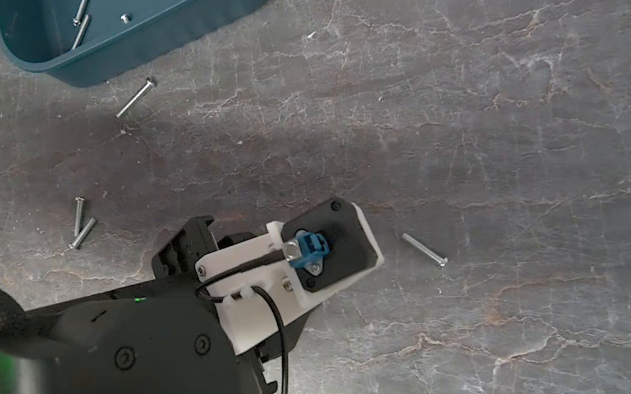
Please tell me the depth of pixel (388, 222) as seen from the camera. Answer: That's 12.7 inches.
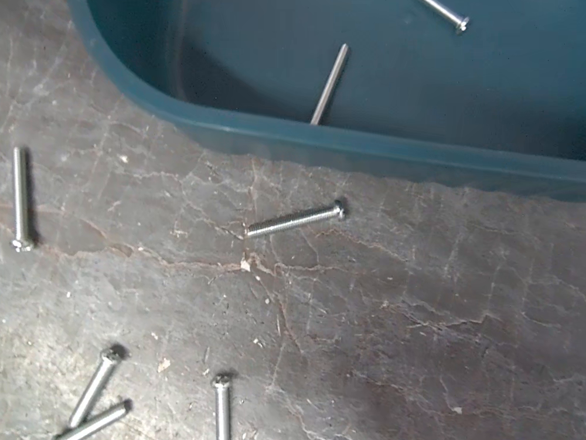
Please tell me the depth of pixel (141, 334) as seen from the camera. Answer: That's 6.7 inches.
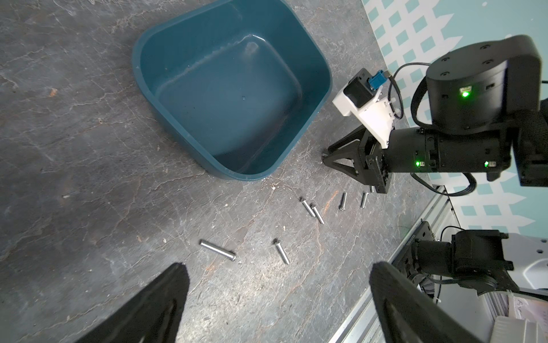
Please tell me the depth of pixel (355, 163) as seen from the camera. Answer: That's 11.5 inches.
